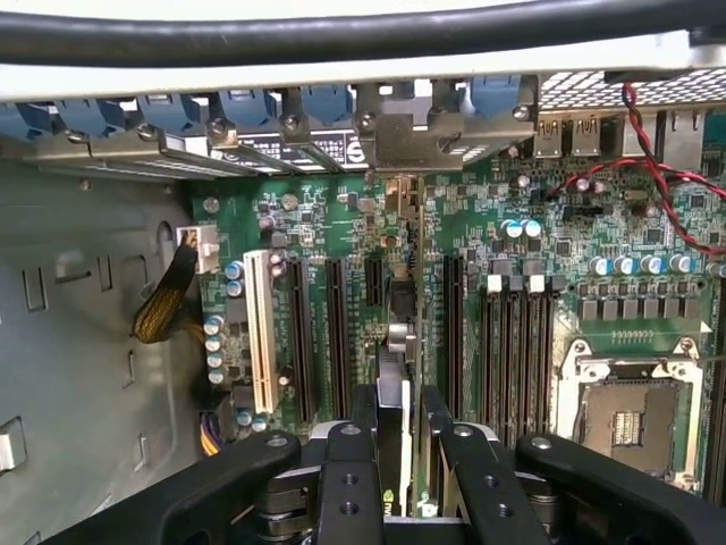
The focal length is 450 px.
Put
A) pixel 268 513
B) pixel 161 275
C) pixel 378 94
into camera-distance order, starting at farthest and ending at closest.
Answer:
pixel 161 275
pixel 378 94
pixel 268 513

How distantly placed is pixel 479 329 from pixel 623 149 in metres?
0.108

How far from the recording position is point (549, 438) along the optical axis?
0.106 meters

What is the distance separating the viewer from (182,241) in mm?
206

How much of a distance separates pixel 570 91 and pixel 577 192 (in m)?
0.074

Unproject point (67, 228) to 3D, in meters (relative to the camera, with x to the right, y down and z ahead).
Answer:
(-0.102, -0.017, 0.153)

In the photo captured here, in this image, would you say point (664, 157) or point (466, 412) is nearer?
point (664, 157)

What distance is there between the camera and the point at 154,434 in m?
0.208

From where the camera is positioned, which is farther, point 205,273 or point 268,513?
point 205,273

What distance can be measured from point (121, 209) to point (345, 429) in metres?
0.137

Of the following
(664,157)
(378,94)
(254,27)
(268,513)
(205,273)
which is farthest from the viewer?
(205,273)

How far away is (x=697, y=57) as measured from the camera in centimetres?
7.6

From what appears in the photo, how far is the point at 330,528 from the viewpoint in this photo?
0.071m

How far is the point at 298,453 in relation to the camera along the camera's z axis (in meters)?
0.102

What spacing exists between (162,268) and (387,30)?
0.183 meters

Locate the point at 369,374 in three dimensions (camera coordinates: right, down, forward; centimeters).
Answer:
(0.4, 5.3, 24.5)

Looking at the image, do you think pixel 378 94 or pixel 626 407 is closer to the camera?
pixel 378 94

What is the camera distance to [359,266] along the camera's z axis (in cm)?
23.7

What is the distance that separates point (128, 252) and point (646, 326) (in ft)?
0.841

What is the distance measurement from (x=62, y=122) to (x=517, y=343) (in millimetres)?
215

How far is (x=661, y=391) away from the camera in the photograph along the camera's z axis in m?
0.237

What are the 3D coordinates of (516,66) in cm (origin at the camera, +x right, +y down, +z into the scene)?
(2.6, -3.6, 7.6)

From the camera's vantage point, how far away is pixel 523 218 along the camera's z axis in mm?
228
